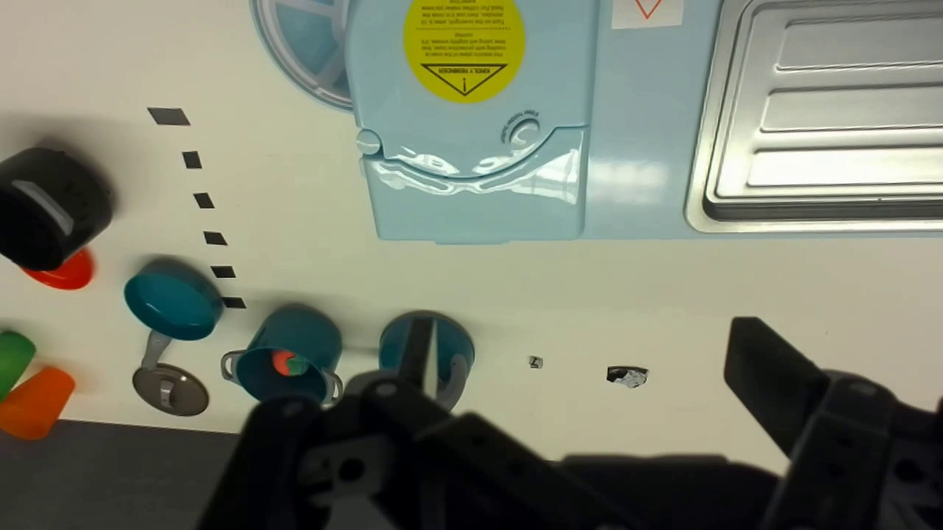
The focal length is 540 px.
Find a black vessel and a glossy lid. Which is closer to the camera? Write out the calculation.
Black vessel: pixel (70, 187), depth ≈ 58.3 cm
Glossy lid: pixel (471, 213), depth ≈ 35.7 cm
Comparison: 35.7 < 58.3
Answer: glossy lid
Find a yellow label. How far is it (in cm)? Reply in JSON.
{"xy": [465, 47], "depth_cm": 29.8}
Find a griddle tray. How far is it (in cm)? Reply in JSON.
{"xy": [832, 110], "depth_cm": 30.5}
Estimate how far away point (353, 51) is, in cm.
30.7
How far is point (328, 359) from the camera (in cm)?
70.2
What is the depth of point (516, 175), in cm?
33.7
